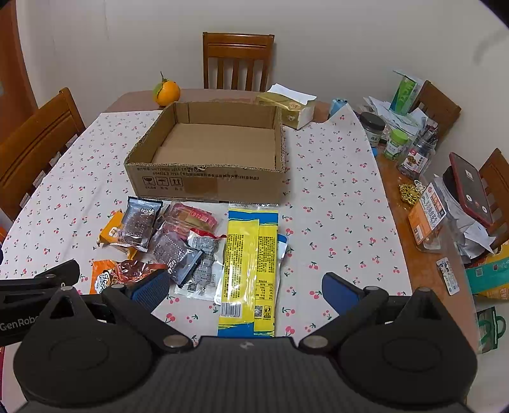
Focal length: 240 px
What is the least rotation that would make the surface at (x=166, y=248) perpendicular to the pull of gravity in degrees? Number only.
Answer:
25
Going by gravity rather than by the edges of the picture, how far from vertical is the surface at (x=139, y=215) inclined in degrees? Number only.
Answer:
88
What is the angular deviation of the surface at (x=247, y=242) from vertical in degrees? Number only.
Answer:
77
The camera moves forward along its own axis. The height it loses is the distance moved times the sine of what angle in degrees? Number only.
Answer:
49
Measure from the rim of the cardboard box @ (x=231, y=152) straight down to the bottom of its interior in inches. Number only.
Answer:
3
